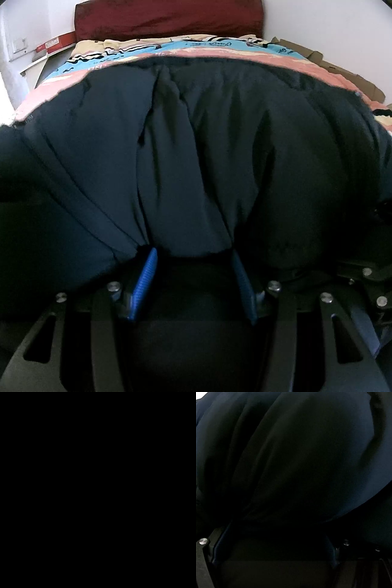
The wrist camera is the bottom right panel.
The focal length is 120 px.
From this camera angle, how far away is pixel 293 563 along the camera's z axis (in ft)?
0.226

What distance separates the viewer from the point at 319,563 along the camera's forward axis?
70mm

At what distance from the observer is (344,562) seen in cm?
6.3

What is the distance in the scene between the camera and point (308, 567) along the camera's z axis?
67mm

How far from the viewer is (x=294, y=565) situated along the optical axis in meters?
0.067

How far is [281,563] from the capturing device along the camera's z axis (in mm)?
68

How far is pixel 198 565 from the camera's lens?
0.141 feet
